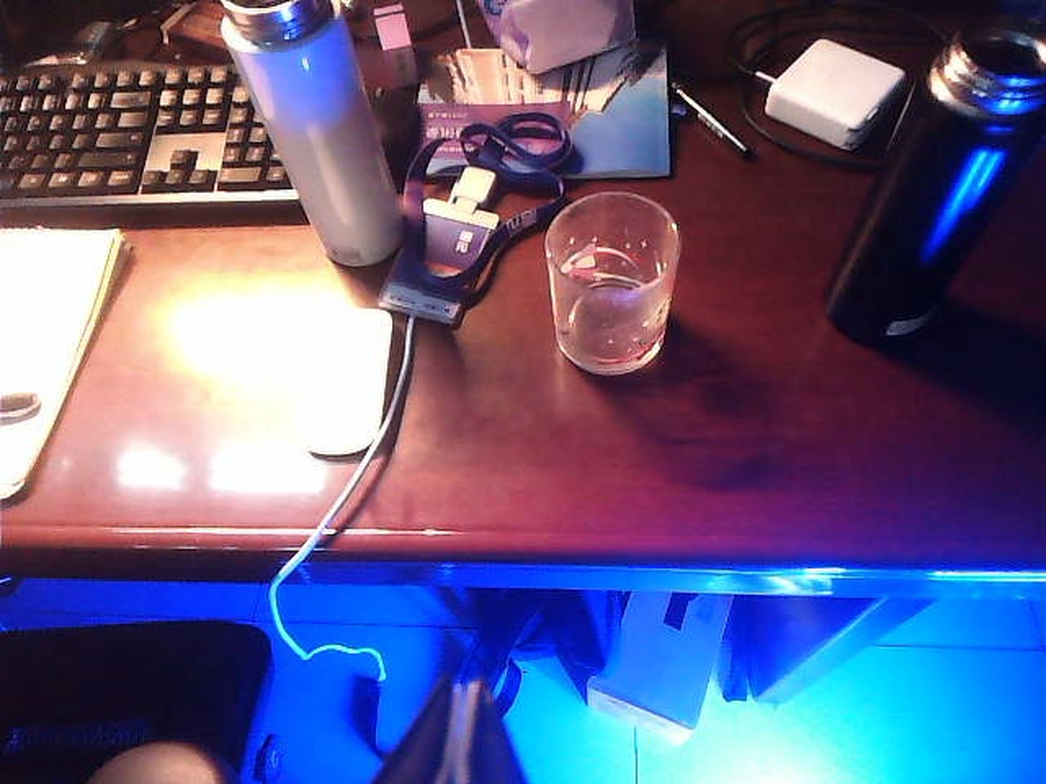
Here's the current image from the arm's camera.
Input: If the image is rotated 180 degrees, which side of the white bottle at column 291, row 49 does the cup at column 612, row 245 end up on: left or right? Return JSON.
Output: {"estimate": "left"}
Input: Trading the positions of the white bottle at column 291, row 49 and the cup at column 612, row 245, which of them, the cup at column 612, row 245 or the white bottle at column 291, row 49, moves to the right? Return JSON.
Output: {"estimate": "the white bottle"}
